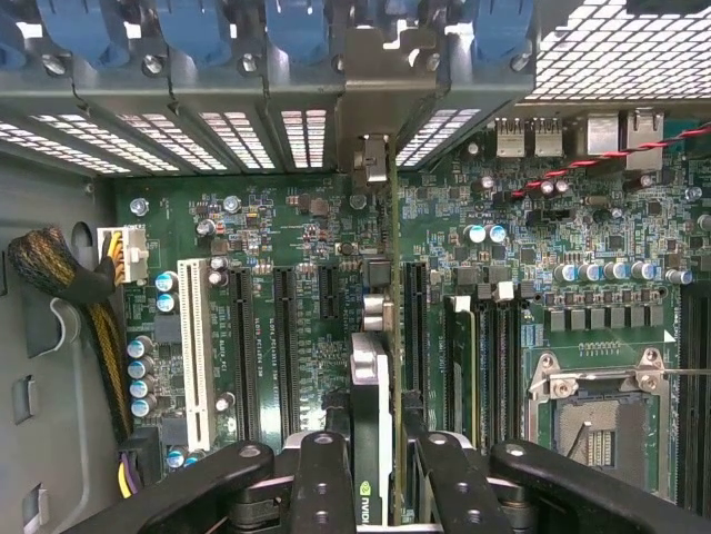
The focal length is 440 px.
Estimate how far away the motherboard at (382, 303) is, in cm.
21.8
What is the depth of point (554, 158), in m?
0.209
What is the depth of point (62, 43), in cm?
8.3
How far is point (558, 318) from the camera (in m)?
0.212
